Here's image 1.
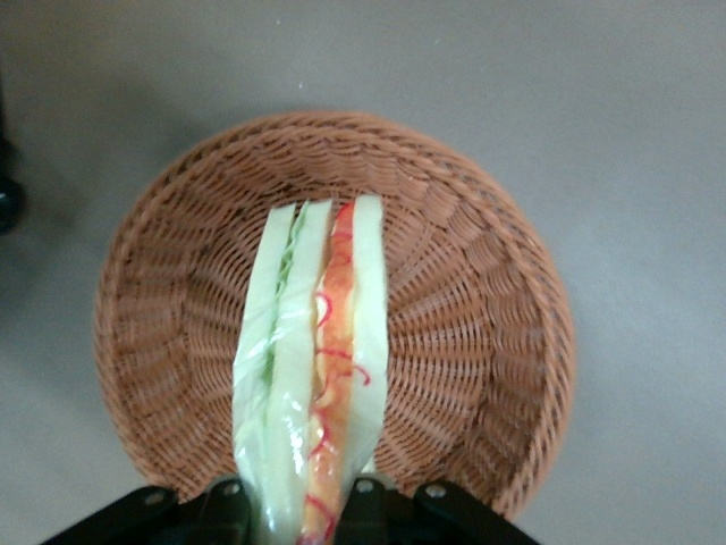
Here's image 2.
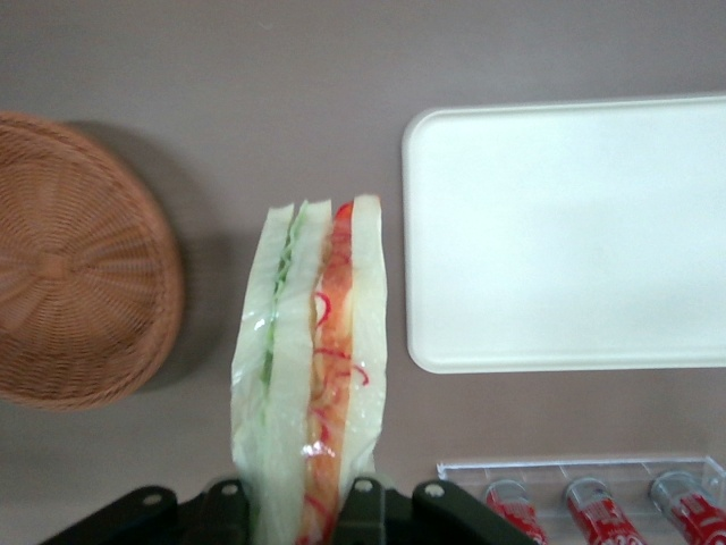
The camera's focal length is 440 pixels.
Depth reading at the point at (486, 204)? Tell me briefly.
I'd estimate 0.431 meters.
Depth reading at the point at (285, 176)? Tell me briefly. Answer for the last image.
Approximately 0.438 meters.
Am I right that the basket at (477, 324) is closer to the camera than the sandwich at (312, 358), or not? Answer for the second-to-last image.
No
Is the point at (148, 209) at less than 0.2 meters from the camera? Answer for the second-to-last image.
No
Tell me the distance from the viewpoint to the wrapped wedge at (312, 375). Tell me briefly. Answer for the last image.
0.138 meters.
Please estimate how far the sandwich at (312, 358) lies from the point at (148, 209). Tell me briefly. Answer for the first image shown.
Roughly 0.171 meters.
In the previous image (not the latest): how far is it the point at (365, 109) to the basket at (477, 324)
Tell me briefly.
Approximately 0.155 meters.
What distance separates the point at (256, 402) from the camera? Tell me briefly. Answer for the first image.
It's roughly 0.138 meters from the lens.
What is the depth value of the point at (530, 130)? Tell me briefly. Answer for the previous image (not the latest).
It's 0.270 meters away.
